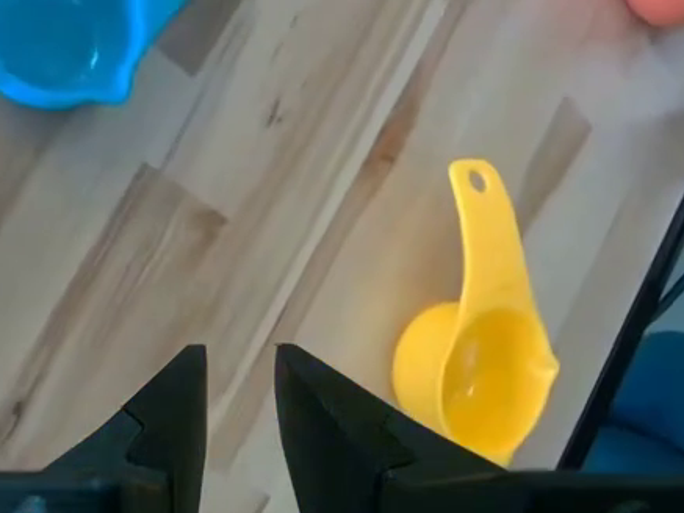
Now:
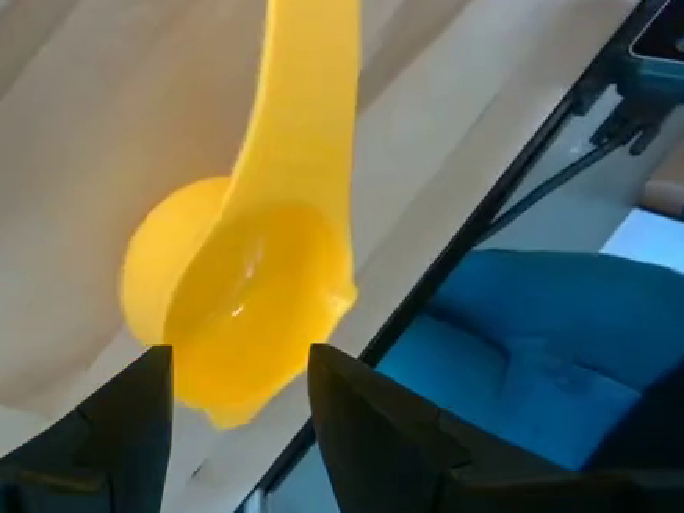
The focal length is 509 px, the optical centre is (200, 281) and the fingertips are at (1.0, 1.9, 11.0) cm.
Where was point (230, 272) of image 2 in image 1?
[460, 363]
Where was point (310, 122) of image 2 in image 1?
[498, 259]
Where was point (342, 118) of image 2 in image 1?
[516, 252]
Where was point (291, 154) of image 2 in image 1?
[491, 278]
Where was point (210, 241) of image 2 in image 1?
[456, 343]
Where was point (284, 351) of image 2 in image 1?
[512, 416]
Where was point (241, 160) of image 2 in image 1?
[465, 287]
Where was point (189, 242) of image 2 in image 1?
[441, 349]
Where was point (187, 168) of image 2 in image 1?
[417, 300]
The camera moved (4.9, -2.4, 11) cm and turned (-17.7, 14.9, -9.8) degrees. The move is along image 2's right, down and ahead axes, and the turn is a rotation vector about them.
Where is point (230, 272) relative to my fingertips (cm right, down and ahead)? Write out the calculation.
Same point in image 1: (460, 363)
Lens distortion: small
With the camera's turn undone = (460, 363) rotated by (17.7, -14.9, 9.8) degrees = (305, 233)
Disparity in x = 305 - 230 = 75 px
Pixels from centre = 305 - 200 = 105 px
Depth = (focal length * move right - pixels from centre * move ahead) / disparity = (509 * 4.9 - 105 * 11) / 75 = (2494.1 - 1155) / 75 = 1339.1 / 75 = 17.9 cm
Right of the camera = (x - centre x) * depth / focal length = (230 - 200) * 17.9 / 509 = 1.1 cm
Down from the camera = (y - centre y) * depth / focal length = (272 - 281) * 17.9 / 509 = -0.3 cm
From the fingertips = (right, down, depth) - fingertips = (1.1, -0.3, 17.9) - (1.0, 1.9, 11.0) = (0.1, -2.2, 6.9) cm
Is that point where the fingertips would close? no
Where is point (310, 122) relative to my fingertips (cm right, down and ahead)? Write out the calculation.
Same point in image 1: (498, 259)
Lens distortion: small
With the camera's turn undone = (498, 259) rotated by (17.7, -14.9, 9.8) degrees = (362, 144)
Disparity in x = 362 - 310 = 52 px
Pixels from centre = 362 - 200 = 162 px
Depth = (focal length * move right - pixels from centre * move ahead) / disparity = (509 * 4.9 - 162 * 11) / 52 = (2494.1 - 1782) / 52 = 712.1 / 52 = 13.7 cm
Right of the camera = (x - centre x) * depth / focal length = (310 - 200) * 13.7 / 509 = 3.0 cm
Down from the camera = (y - centre y) * depth / focal length = (122 - 281) * 13.7 / 509 = -4.3 cm
From the fingertips = (right, down, depth) - fingertips = (3.0, -4.3, 13.7) - (1.0, 1.9, 11.0) = (2.0, -6.2, 2.7) cm
Is that point where the fingertips would close? no
